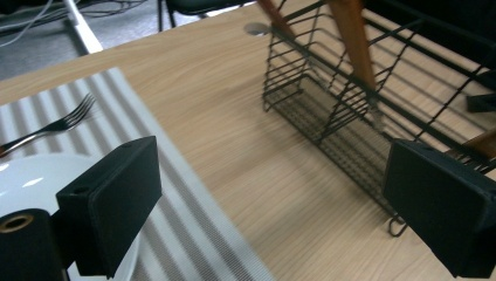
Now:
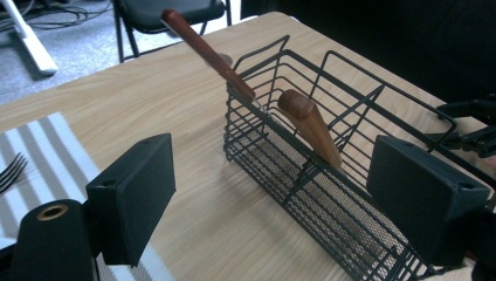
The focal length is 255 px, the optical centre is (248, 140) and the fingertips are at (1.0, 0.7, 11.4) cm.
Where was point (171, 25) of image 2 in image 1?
out of view
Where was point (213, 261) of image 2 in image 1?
[250, 191]
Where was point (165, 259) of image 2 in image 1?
[207, 185]
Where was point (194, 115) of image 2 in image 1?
[234, 73]
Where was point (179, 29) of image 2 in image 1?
out of view
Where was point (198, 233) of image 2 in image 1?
[236, 168]
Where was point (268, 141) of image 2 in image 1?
[306, 94]
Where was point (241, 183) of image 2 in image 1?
[277, 130]
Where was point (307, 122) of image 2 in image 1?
[349, 9]
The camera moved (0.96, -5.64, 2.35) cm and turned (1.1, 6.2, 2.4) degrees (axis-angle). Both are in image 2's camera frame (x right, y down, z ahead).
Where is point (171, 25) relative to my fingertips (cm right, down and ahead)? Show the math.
Match in image 1: out of view, so can't triangulate
Depth ≈ 16.1 cm
Right of the camera = (x − centre x) × depth ÷ focal length = (171 − 248) × 16.1 ÷ 255 = -4.9 cm
Down from the camera = (y − centre y) × depth ÷ focal length = (25 − 140) × 16.1 ÷ 255 = -7.3 cm
Offset = (right, down, depth) − fingertips = (-4.9, -7.3, 16.1) − (1.0, 0.7, 11.4) = (-5.9, -8.0, 4.7) cm
If I closed now, would that point be between the fingertips? no
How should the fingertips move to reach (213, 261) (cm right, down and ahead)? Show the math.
Match in image 1: (250, 191)
Lens distortion: small
Corrected for the turn = (250, 191) rotated by (-1.1, -6.2, -2.4) degrees = (225, 197)
Shift in y = 197 − 261 = -64 px
Pixels from centre = 197 − 140 = 57 px
Depth = (focal length × move down − pixels from centre × move ahead) ÷ shift = (255 × (-5.64) − 57 × 2.35) ÷ (-64) = (-1438.2 − 133.95) ÷ (-64) = -1572.15 ÷ (-64) = 24.6 cm
Right of the camera = (x − centre x) × depth ÷ focal length = (213 − 248) × 24.6 ÷ 255 = -3.4 cm
Down from the camera = (y − centre y) × depth ÷ focal length = (261 − 140) × 24.6 ÷ 255 = 11.7 cm
Offset = (right, down, depth) − fingertips = (-3.4, 11.7, 24.6) − (1.0, 0.7, 11.4) = (-4.4, 11.0, 13.2) cm
If I closed now, would that point be between the fingertips? no
